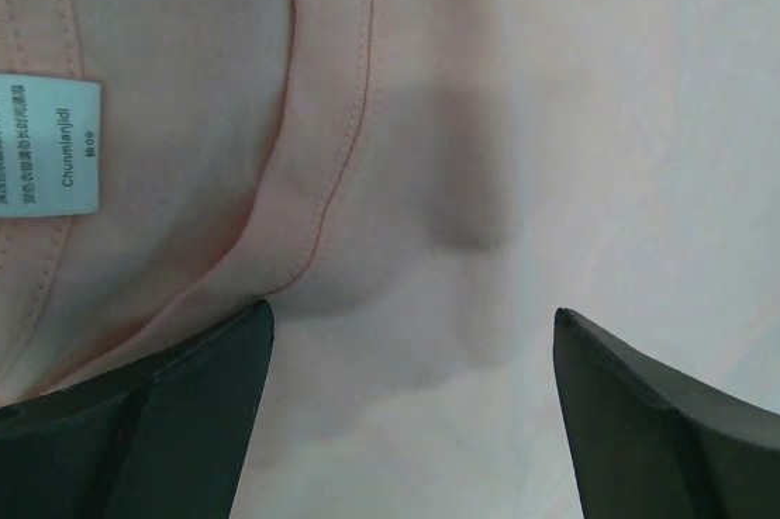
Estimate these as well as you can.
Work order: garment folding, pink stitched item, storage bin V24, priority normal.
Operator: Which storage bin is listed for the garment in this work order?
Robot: The work order lists storage bin V24.
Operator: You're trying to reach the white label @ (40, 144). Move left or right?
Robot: Left
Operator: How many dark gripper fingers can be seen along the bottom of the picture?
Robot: Two
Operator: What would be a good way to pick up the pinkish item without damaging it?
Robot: Pinch a fold gently, without pulling the seams
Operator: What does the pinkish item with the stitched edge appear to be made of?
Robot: It appears to be made of thin, soft woven fabric.
